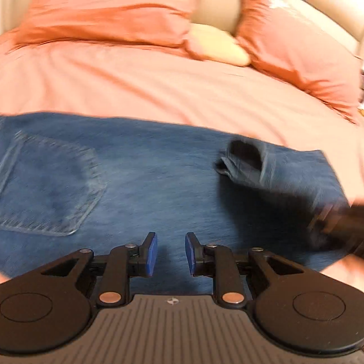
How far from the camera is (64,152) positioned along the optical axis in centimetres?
20.9

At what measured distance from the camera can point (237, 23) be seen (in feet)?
2.037

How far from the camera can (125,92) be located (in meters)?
0.339

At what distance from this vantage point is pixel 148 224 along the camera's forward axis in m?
0.194

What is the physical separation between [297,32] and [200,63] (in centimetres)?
42.9

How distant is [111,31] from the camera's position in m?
0.466

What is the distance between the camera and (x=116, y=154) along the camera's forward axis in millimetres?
229

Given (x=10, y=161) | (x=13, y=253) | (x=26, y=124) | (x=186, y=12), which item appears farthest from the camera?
(x=186, y=12)

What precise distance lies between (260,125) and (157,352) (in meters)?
0.401

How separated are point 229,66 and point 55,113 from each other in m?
0.517

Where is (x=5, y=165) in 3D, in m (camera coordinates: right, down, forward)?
(-0.202, -0.021, 0.176)

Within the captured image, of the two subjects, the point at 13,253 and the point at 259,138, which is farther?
the point at 259,138

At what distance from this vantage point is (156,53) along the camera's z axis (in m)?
0.491

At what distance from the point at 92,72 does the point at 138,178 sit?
30.2 centimetres

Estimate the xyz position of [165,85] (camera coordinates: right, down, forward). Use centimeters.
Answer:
(-3.2, -18.9, 37.8)

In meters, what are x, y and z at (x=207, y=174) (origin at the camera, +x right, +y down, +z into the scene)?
(0.030, -0.009, 0.248)

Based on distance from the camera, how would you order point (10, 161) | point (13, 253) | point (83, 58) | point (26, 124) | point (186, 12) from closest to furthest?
point (13, 253) < point (10, 161) < point (26, 124) < point (83, 58) < point (186, 12)

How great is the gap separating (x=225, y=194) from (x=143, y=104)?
0.668ft

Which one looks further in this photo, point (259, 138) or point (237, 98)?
point (237, 98)

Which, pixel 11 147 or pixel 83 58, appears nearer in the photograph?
pixel 11 147

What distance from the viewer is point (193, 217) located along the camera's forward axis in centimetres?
21.1

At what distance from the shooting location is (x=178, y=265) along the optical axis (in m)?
0.166

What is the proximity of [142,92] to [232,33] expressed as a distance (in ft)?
1.910
